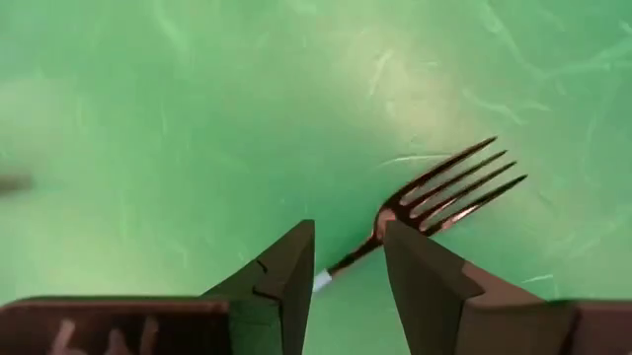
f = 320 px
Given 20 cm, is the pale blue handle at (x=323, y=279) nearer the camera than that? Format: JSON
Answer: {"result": true}
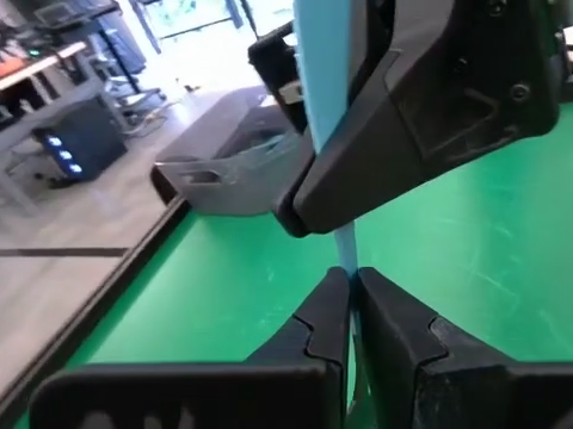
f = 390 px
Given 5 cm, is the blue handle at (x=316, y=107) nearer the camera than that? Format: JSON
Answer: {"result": false}
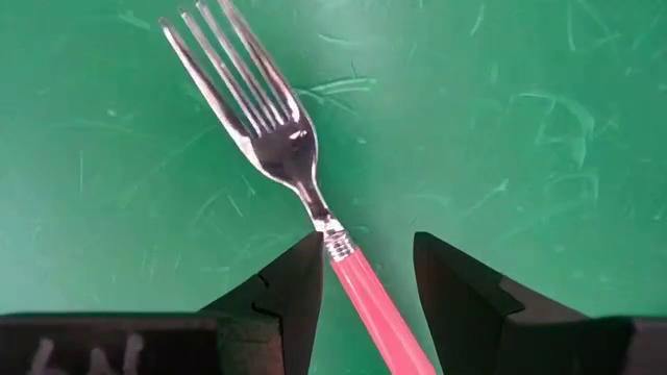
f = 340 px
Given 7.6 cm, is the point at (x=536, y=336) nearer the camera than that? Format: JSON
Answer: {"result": true}
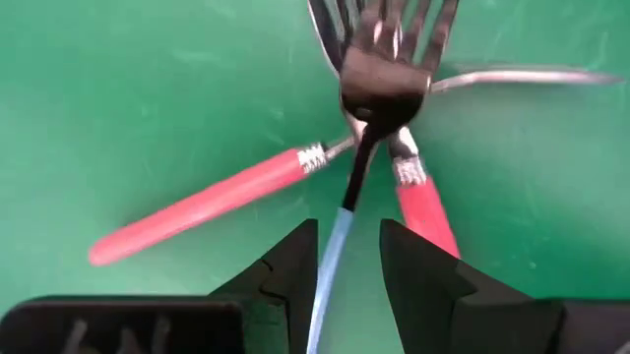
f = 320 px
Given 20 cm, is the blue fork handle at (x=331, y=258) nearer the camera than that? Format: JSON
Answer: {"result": true}
